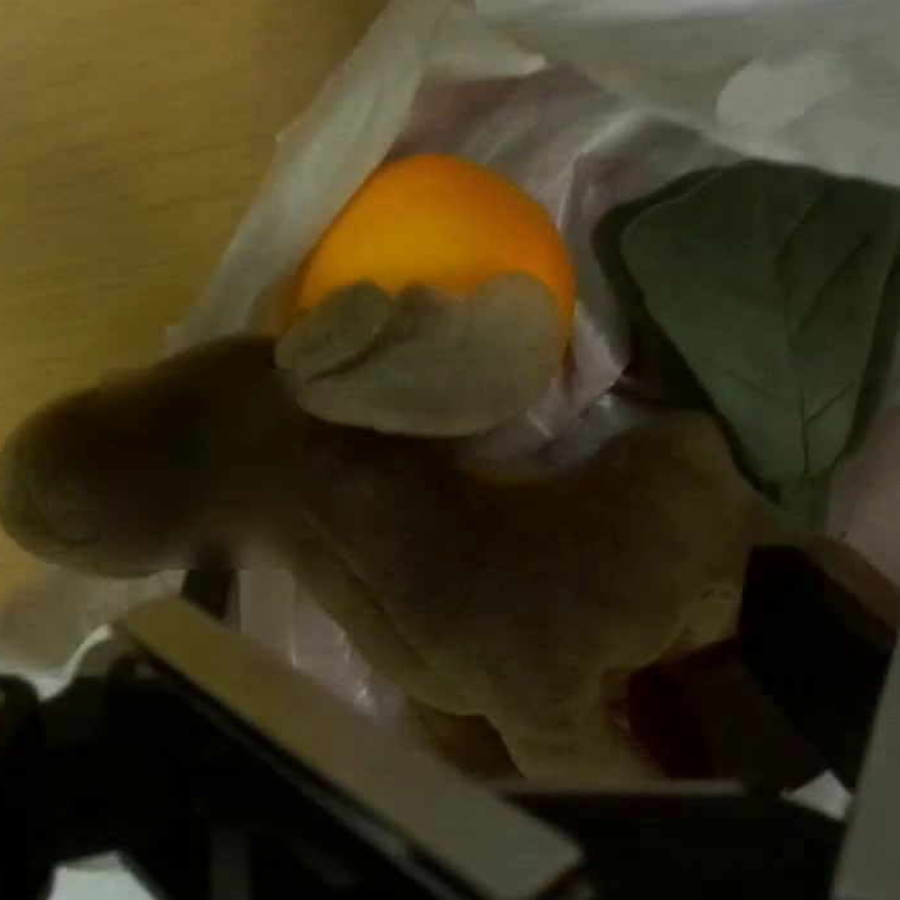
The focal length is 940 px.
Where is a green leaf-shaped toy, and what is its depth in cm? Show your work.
Location: (780, 313)
Opposite edges: (602, 268), (887, 368)
Size in pixels = sqrt((887 - 602)^2 + (368 - 268)^2) = 302 px
Actual size: about 8.1 cm
Depth = focal length * actual size / size in pixels = 940 * 8.1 / 302 = 25.2 cm
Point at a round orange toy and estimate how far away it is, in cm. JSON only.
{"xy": [439, 228], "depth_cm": 23.3}
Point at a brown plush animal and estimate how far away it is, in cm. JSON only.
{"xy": [505, 540], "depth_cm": 22.0}
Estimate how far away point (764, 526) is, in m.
0.231
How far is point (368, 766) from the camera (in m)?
0.087
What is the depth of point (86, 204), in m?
0.289
